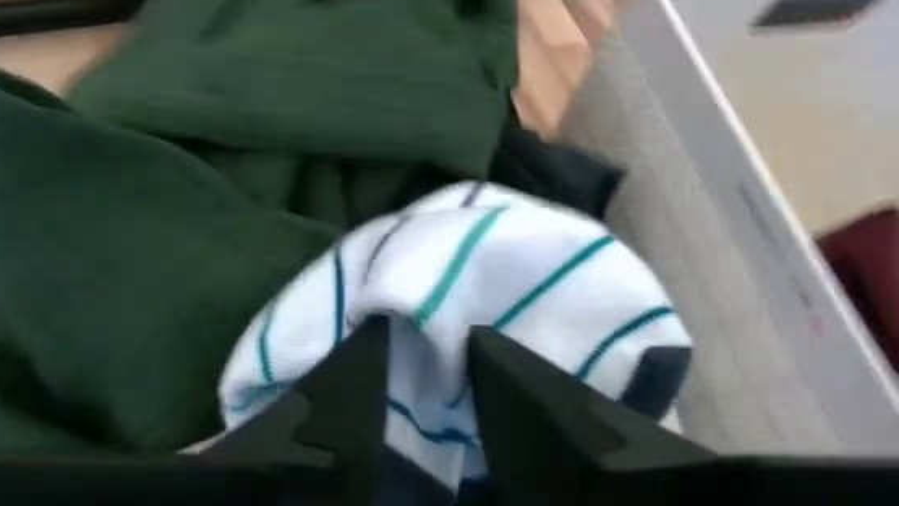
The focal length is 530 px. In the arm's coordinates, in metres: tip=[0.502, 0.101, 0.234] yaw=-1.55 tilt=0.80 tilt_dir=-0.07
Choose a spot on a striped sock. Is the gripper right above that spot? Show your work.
Striped sock: at (462, 299)
Going straight down, the gripper lands at: (430, 357)
Offset right in the picture ≈ 0.004 m
Offset up in the picture ≈ 0.010 m
Picture right, in the arm's axes = (cos(yaw), sin(yaw)) = (cos(-1.55), sin(-1.55)) = (0.021, -1.000)
Picture up, in the arm's axes = (-sin(yaw), cos(yaw)) = (1.000, 0.021)
Move = offset right * picture right + offset up * picture up = 0.004 * (0.021, -1.000) + 0.010 * (1.000, 0.021) = (0.010, -0.004) m
New position = tip + move = (0.502, 0.101) + (0.010, -0.004) = (0.512, 0.097) m
Distance to move = sqrt(0.010^2 + (-0.004)^2) = 0.011 m
Lined up (within 0.02 m)? 0.011 < 0.02, so yes
